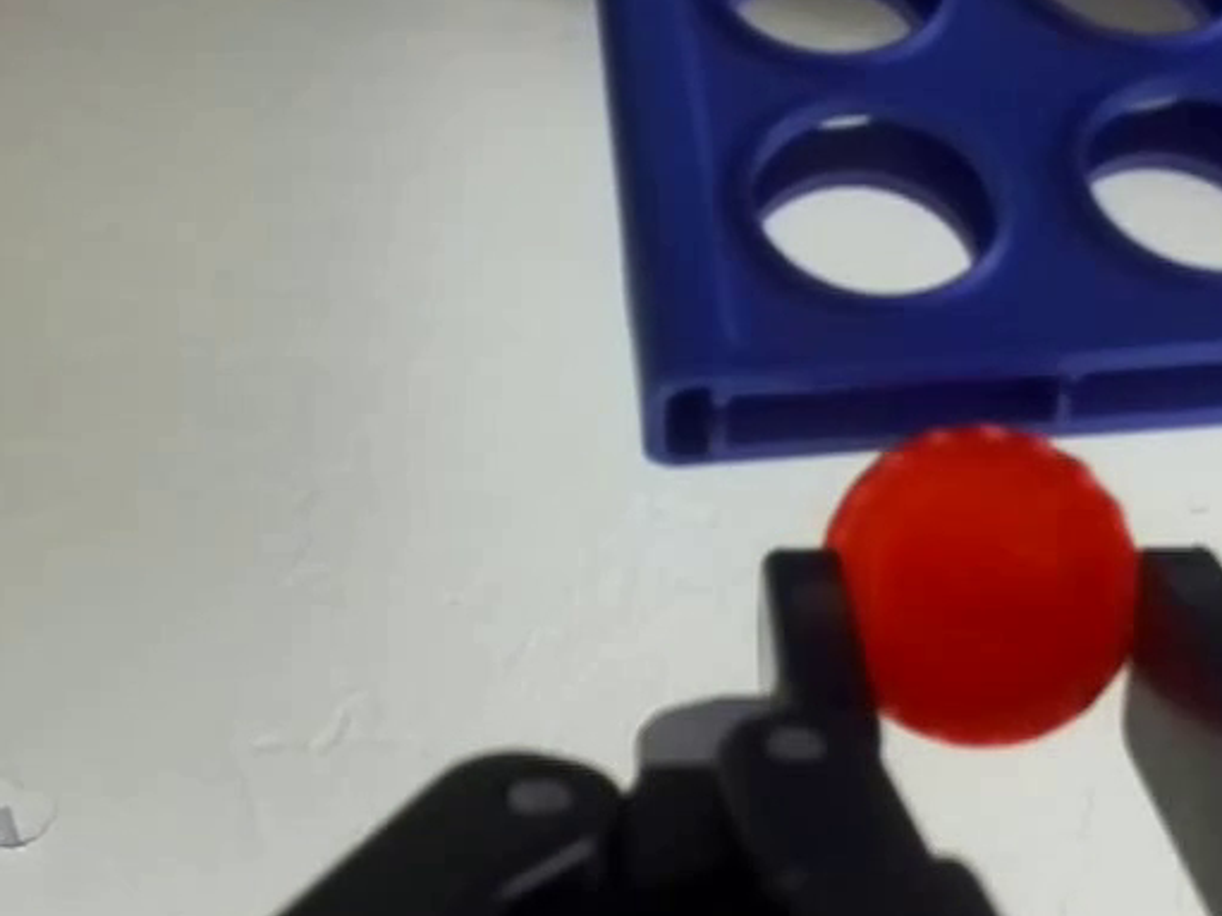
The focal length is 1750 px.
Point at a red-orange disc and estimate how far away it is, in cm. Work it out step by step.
Position in the image: (976, 536)
Endpoints: (946, 431), (1039, 735)
Size in pixels = sqrt((1039 - 946)^2 + (735 - 431)^2) = 318 px
Physical size ≈ 3.0 cm
Depth = focal length * physical size / size in pixels = 1750 * 3.0 / 318 = 16.5 cm
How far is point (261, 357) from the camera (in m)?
0.364
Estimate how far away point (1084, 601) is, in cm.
16.7
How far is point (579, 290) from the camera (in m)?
0.393
